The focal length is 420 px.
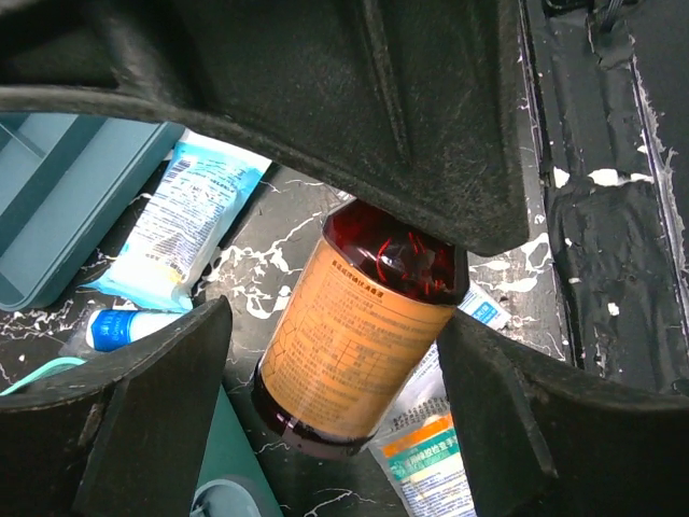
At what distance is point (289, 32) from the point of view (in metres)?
0.073

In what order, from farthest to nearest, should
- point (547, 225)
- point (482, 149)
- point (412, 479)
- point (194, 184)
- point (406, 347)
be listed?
point (194, 184), point (547, 225), point (412, 479), point (406, 347), point (482, 149)

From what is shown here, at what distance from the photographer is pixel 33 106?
65mm

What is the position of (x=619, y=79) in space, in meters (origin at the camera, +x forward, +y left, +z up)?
(0.295, -0.200, 0.129)

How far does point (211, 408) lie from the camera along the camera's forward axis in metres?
0.125

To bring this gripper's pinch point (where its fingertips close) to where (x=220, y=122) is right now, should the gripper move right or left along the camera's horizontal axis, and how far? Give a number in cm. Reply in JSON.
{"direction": "left", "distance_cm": 1.9}

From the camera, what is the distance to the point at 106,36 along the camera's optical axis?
0.211ft

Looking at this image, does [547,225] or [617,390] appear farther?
[547,225]

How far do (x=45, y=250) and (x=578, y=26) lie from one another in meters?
0.459

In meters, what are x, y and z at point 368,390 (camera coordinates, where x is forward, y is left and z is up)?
(0.112, -0.008, -0.034)

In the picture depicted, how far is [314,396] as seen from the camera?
0.113 metres

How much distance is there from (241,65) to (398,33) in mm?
28

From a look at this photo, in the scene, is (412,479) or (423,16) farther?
(412,479)

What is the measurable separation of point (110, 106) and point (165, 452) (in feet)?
0.236

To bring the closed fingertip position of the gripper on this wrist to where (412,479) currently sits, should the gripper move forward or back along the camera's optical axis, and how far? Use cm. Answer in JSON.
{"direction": "forward", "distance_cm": 10.1}

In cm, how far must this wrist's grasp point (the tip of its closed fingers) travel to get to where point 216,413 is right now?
16.1

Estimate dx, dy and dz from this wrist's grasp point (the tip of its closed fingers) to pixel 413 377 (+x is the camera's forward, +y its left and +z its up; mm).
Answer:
(118, -51, -55)

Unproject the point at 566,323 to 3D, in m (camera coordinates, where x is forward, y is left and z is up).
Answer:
(0.272, -0.150, -0.041)

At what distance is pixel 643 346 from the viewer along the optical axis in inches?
10.31

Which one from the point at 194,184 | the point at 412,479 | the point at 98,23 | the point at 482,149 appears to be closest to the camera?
the point at 98,23

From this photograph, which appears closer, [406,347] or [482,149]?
[482,149]

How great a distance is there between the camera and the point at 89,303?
13.36 inches

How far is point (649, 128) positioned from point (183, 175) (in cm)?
33.4

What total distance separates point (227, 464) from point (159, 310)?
0.393ft

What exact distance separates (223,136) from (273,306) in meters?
0.243

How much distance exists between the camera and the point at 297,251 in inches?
12.38

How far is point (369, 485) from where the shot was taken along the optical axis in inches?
10.82
